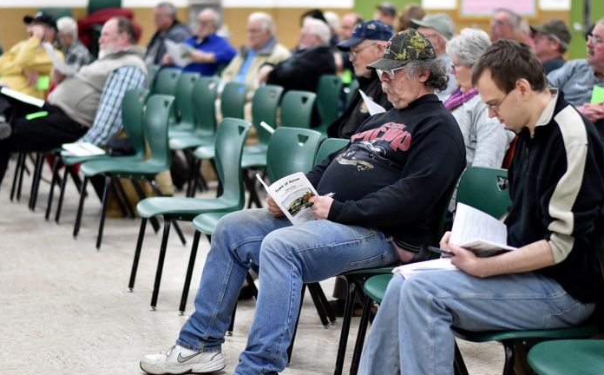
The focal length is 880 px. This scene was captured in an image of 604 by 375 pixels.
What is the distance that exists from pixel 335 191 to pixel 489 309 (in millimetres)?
884

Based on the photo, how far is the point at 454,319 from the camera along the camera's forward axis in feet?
7.41

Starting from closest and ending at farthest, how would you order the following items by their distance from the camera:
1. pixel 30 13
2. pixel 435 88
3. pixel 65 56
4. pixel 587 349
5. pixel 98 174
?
pixel 587 349
pixel 435 88
pixel 98 174
pixel 65 56
pixel 30 13

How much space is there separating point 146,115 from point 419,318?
122 inches

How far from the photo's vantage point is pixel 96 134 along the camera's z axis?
216 inches

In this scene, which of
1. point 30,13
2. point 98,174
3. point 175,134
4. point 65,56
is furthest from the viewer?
point 30,13

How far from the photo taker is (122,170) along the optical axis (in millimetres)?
4803

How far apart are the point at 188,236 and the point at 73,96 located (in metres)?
1.22

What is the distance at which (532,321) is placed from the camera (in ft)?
7.46

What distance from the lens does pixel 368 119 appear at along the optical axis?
10.5 ft

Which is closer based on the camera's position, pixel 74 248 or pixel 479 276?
pixel 479 276

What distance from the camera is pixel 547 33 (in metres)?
5.73

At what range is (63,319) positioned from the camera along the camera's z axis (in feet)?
12.1

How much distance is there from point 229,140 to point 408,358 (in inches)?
75.8

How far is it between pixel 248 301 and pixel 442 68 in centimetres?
155

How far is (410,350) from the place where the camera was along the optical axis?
7.32 ft

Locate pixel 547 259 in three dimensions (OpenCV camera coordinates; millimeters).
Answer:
(615, 182, 2239)

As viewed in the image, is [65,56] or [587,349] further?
[65,56]

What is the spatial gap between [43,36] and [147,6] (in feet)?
17.0

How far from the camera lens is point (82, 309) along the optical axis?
12.5 feet

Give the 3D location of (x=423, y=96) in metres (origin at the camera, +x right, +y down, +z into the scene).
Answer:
(0.41, -0.30, 2.97)

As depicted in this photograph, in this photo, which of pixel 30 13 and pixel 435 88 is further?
pixel 30 13

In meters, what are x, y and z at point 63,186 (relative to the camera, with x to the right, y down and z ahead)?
(-1.58, -0.01, 5.83)
